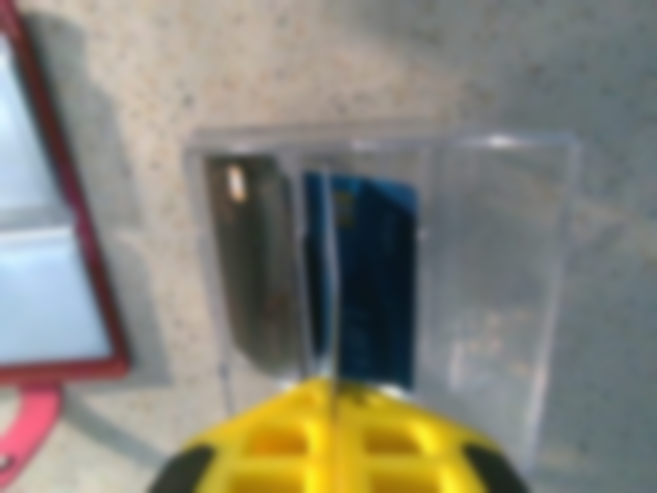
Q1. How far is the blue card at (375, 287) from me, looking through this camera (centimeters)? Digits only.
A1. 12.3

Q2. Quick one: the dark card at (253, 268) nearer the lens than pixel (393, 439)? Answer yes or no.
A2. no

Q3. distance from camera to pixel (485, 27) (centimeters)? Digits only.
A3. 13.8

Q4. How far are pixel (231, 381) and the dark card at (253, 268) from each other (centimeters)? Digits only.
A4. 8.3

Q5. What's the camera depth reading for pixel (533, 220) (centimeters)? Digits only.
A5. 16.1

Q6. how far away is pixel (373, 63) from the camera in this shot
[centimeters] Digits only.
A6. 14.3

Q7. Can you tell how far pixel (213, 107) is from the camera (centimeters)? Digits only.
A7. 15.1

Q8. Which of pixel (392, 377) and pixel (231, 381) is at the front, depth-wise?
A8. pixel (392, 377)

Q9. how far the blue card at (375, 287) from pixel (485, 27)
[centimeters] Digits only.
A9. 9.8

